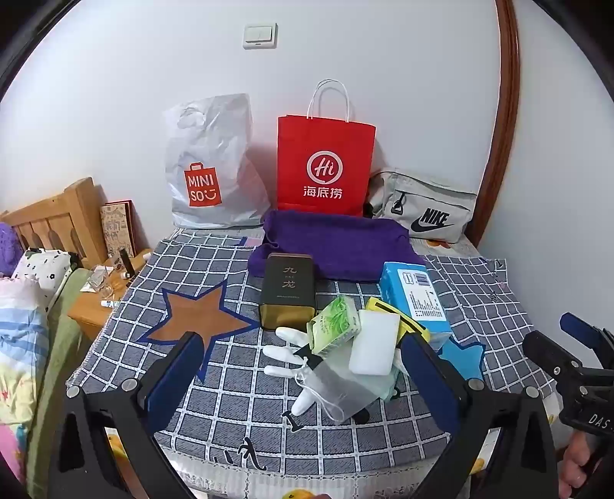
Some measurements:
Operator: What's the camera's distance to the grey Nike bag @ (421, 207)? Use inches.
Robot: 22.1
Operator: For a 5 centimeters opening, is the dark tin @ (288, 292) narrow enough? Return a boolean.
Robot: False
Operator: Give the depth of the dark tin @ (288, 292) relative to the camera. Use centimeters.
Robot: 33.3
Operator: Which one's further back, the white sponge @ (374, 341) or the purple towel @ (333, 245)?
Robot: purple towel
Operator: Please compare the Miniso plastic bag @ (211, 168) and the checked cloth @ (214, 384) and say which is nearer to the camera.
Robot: checked cloth
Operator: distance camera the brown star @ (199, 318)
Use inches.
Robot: 13.8
